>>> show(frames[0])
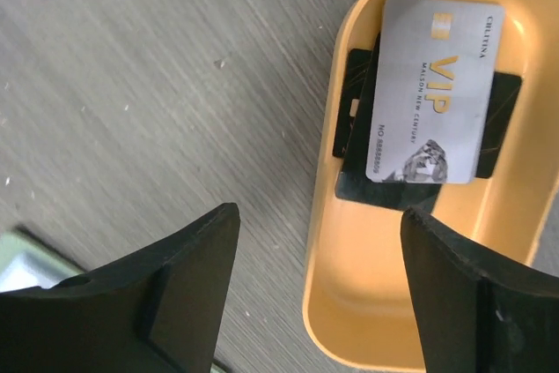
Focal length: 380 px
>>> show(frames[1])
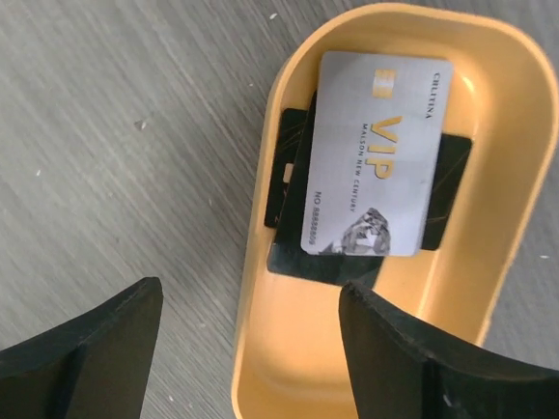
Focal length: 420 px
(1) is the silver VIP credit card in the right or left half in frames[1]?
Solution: right
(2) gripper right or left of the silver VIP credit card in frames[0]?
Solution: left
